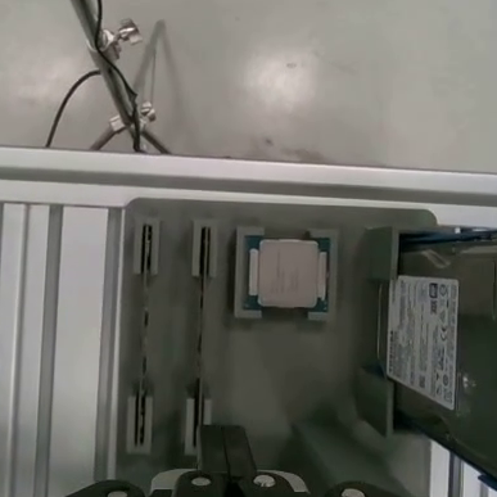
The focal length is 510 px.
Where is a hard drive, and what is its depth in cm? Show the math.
Pixel: (491, 376)
Opposite edges: (485, 239), (485, 474)
Span in the image = 474 - 239 = 235 px
True span ≈ 10.1 cm
Distance = focal length * true span / span in the image = 510 * 10.1 / 235 = 21.9 cm
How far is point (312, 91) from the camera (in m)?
1.212
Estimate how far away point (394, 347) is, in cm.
29.7
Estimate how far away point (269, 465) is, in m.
0.329
